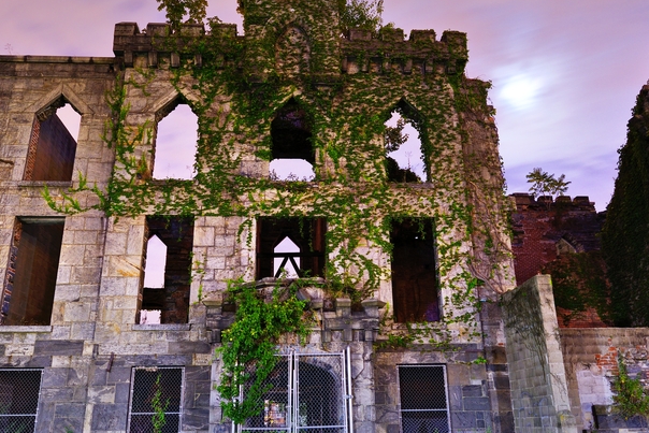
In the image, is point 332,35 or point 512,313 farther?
point 332,35

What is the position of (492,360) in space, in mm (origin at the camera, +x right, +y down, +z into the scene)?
(3709, 3159, 13852)

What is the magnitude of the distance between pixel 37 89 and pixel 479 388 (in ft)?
42.9

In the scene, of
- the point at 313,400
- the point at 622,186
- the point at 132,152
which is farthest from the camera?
the point at 622,186

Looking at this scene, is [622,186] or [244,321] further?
[622,186]

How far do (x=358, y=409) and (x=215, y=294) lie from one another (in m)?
3.79

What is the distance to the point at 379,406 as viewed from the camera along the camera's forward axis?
1334 centimetres

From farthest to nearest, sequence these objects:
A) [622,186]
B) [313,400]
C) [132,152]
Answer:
1. [622,186]
2. [132,152]
3. [313,400]

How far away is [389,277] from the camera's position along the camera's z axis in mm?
14357

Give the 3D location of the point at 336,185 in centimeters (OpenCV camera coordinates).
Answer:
(30, -77, 1499)

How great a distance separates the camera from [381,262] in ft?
47.1

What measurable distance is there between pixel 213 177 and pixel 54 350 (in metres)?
5.17

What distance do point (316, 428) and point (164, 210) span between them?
240 inches

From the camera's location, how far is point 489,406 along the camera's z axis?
44.4 ft

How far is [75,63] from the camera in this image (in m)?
16.0

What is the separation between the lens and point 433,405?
13.6 m

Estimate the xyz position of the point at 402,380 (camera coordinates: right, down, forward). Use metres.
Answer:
(1.71, 3.60, 13.80)

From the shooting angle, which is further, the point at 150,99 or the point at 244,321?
the point at 150,99

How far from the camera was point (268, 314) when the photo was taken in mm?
12624

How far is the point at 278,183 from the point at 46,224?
604 centimetres

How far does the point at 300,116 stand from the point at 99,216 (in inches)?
233

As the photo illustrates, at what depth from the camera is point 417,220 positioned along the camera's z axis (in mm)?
15115

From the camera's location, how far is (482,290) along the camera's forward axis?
14.4 metres
